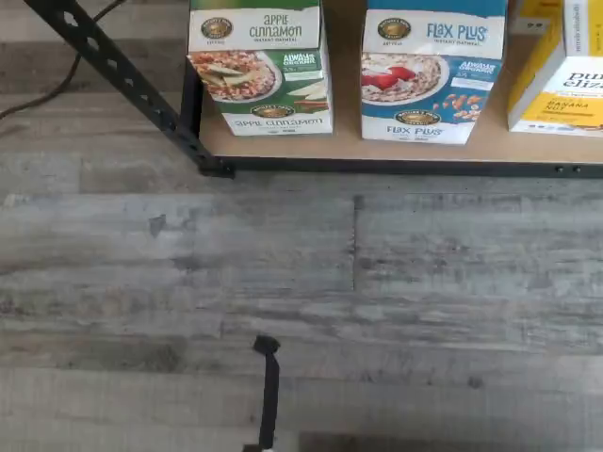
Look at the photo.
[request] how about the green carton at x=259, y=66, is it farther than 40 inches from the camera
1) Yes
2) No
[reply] 2
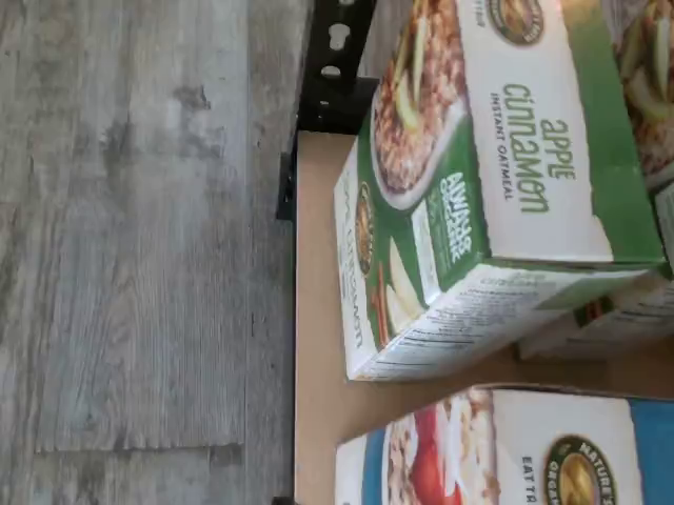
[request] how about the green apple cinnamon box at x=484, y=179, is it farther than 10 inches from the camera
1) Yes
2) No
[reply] 2
